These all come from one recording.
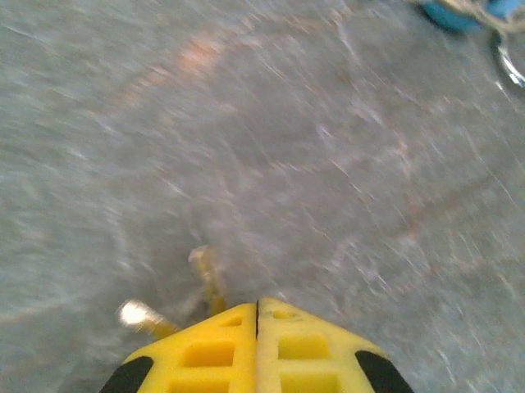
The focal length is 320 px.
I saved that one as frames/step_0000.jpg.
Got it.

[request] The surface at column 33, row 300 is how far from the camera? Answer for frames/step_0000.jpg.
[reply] 85 millimetres
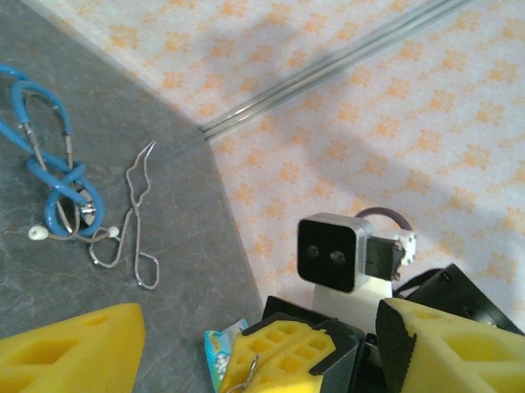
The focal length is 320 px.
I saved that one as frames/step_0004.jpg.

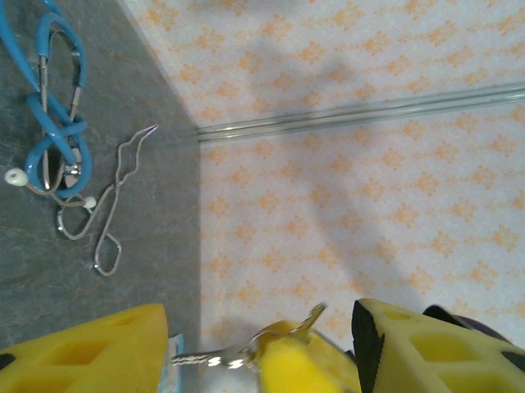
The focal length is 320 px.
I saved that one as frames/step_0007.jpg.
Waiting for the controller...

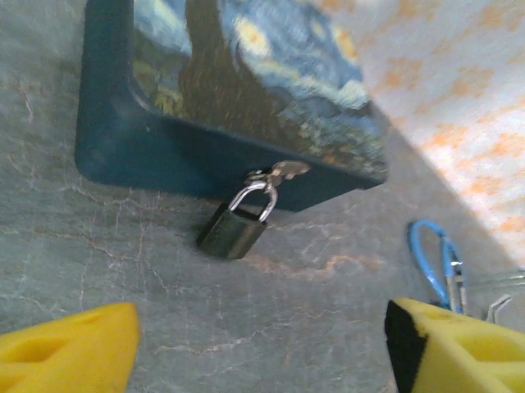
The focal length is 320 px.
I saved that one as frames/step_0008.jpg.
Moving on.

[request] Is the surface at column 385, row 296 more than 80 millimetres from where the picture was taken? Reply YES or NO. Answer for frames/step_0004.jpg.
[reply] YES
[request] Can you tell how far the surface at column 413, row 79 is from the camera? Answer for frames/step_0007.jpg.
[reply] 722 millimetres
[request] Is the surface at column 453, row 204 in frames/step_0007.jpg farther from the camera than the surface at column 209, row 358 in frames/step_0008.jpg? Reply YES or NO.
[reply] YES
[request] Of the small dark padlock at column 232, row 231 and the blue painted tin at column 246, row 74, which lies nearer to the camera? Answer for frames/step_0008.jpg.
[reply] the blue painted tin
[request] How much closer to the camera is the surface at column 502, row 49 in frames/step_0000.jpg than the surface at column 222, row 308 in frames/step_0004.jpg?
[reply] 386 millimetres
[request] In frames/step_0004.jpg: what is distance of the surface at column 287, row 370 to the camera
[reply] 144 millimetres
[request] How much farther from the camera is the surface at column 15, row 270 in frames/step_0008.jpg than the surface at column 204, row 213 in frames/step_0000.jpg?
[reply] 26 millimetres
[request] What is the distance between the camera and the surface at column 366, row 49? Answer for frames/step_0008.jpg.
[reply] 433 millimetres
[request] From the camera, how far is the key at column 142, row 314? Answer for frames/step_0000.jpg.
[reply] 91 millimetres
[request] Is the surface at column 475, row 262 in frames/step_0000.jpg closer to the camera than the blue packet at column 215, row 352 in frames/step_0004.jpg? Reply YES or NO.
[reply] YES
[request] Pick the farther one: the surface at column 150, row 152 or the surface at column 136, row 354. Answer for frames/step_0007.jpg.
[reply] the surface at column 150, row 152
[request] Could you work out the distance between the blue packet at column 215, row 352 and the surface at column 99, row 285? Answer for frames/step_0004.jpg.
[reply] 190 millimetres
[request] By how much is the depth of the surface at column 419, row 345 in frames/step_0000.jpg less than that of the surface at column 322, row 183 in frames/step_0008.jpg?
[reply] 80 millimetres
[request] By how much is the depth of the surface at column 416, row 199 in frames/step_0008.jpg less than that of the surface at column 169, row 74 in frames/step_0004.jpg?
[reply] 221 millimetres
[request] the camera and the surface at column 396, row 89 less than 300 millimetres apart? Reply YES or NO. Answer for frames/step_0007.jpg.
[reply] NO
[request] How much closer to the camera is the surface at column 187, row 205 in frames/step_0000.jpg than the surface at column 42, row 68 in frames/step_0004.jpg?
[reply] 284 millimetres
